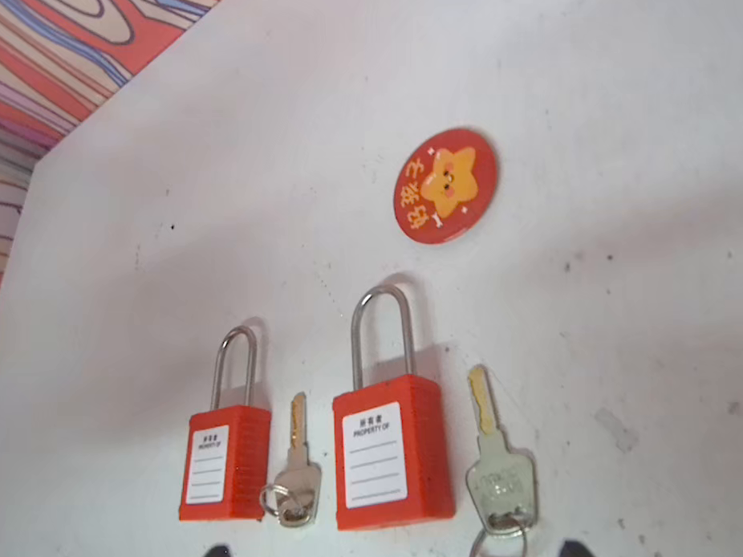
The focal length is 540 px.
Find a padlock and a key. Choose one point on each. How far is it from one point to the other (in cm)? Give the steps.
Padlock: at (392, 445), depth ≈ 18.8 cm
Key: at (301, 476), depth ≈ 23.2 cm
Offset in the image plane ≈ 4.7 cm
Depth offset = 23.2 − 18.8 = 4.4 cm
Total distance = √(offset in the image plane² + depth offset²) = √(4.7² + 4.4²) = 6.4 cm
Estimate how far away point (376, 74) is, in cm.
29.2
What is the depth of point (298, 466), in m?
0.236
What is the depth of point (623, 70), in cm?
19.9
